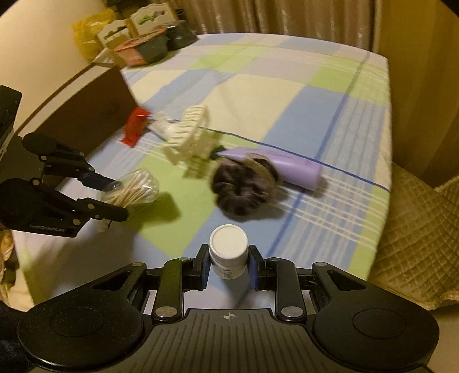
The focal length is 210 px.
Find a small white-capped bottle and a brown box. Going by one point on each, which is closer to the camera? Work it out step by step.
Small white-capped bottle: pixel (228, 251), depth ≈ 11.7 cm
Brown box: pixel (85, 114), depth ≈ 30.3 cm
Compare the depths: 11.7 < 30.3
Closer: small white-capped bottle
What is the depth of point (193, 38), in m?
0.57
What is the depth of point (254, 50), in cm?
44.0
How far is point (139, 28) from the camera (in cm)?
90.1
